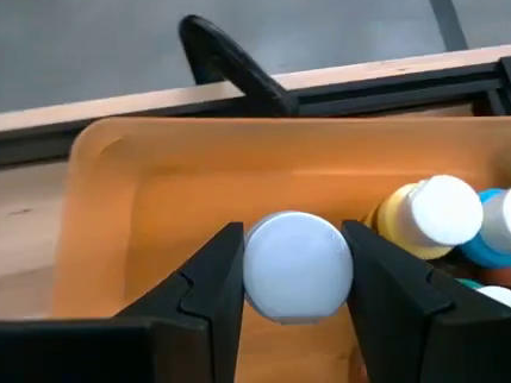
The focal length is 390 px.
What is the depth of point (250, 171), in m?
0.255
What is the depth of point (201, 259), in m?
0.079
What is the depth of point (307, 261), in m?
0.091
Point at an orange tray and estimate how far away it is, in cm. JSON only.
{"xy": [174, 176], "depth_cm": 25.7}
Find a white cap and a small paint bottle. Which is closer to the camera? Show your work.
White cap: at (298, 259), depth ≈ 9.1 cm
Small paint bottle: at (428, 220), depth ≈ 14.7 cm
Compare the depths: 9.1 < 14.7
Closer: white cap
